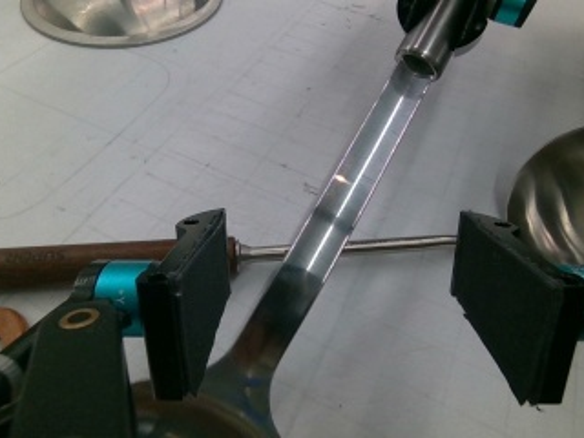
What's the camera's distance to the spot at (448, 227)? 7.6 in
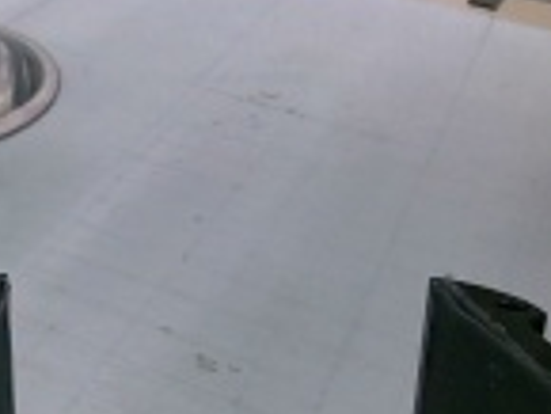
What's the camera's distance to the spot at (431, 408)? 4.2 in
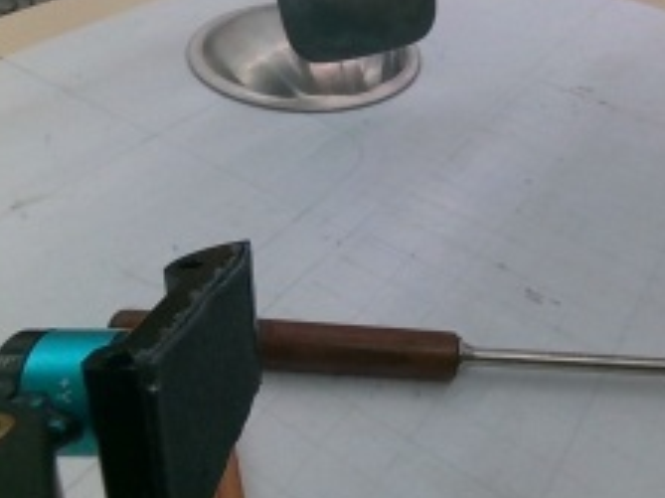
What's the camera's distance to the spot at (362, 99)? 14.9 in
